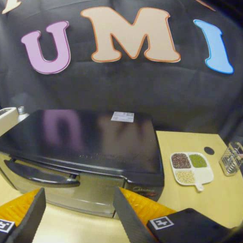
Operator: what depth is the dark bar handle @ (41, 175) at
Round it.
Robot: 16 centimetres.
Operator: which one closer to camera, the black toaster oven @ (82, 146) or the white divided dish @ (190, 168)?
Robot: The black toaster oven.
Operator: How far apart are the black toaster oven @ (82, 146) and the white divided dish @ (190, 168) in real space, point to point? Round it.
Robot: 37 centimetres.
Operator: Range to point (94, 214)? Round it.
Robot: 25 centimetres.
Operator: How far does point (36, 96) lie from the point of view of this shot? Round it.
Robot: 65 centimetres.
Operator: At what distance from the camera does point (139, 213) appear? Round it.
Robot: 8 centimetres.
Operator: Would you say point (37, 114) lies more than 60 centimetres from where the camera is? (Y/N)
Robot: N.
